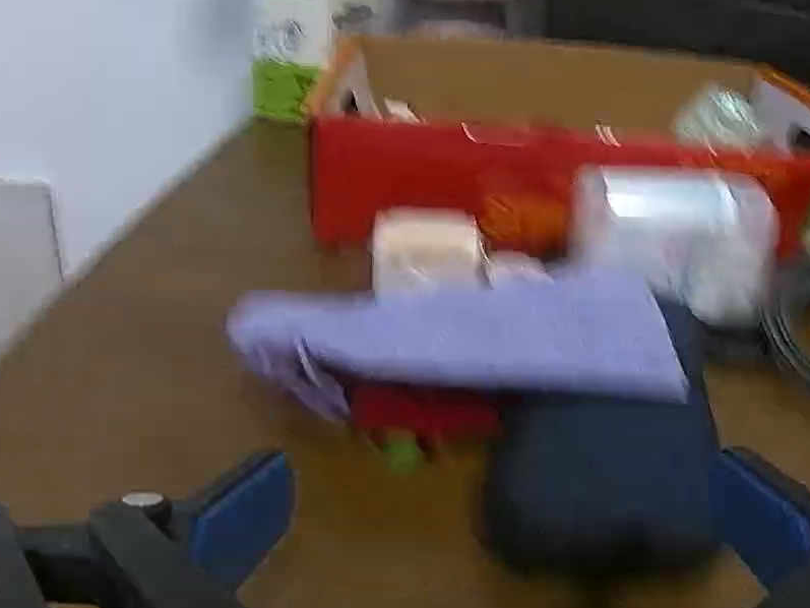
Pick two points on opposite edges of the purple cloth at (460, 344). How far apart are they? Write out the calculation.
True size ≈ 13.5 cm
Edges: (239, 358), (666, 331)
Size in pixels = sqrt((666 - 239)^2 + (358 - 331)^2) = 428 px
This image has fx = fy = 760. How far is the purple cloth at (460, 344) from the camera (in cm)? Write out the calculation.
Depth = focal length * true size / size in pixels = 760 * 13.5 / 428 = 24.0 cm
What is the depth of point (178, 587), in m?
0.072
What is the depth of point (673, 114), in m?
0.576
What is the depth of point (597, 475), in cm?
20.2
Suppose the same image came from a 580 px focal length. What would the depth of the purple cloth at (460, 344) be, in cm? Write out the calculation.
Depth = focal length * true size / size in pixels = 580 * 13.5 / 428 = 18.3 cm
